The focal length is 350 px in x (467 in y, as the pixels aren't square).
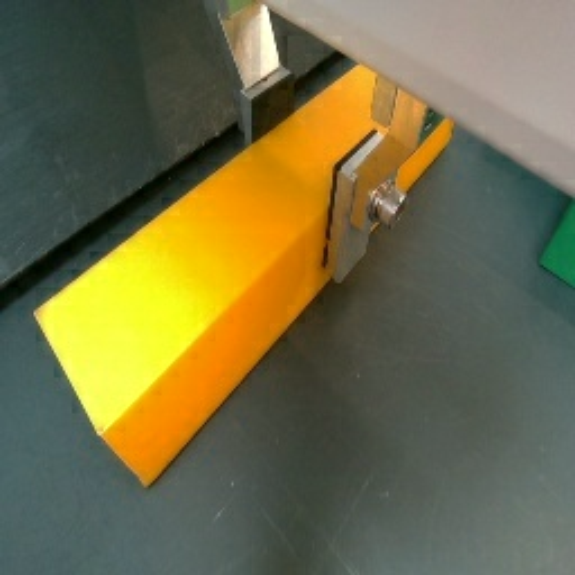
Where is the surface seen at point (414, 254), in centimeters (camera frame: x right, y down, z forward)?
(6.1, -1.2, 15.9)

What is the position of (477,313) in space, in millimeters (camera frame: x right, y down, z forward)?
(81, 7, 144)

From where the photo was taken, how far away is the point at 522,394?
4.98 inches

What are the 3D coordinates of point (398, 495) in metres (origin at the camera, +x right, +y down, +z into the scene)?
(0.037, 0.049, 0.111)

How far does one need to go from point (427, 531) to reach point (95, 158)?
0.172 metres

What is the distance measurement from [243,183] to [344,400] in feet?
0.223

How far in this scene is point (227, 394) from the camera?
0.124m

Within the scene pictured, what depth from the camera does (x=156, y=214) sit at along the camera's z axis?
17.4 cm

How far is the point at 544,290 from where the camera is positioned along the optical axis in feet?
0.489

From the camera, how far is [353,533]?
106 millimetres

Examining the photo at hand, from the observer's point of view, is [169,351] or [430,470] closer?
[169,351]

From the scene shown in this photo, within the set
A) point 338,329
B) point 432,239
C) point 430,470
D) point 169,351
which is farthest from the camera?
point 432,239

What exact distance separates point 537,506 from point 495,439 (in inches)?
0.69

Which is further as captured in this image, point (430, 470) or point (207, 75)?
point (207, 75)

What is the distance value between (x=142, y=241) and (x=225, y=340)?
3.5 cm

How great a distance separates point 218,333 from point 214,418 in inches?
1.31

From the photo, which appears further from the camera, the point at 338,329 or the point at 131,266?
the point at 338,329

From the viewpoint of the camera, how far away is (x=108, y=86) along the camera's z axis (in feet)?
0.533

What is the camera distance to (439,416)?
12.3cm

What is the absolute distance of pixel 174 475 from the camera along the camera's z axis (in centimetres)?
11.4

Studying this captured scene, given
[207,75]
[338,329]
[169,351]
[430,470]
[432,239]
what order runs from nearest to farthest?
[169,351] < [430,470] < [338,329] < [432,239] < [207,75]

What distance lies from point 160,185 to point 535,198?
0.194 metres

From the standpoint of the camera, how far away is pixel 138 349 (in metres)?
0.093
